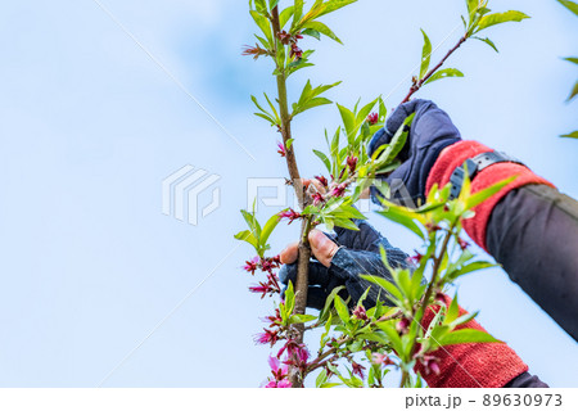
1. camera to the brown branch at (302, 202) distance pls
1001 mm
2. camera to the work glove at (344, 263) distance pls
958 mm
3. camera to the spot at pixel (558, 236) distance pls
645 mm
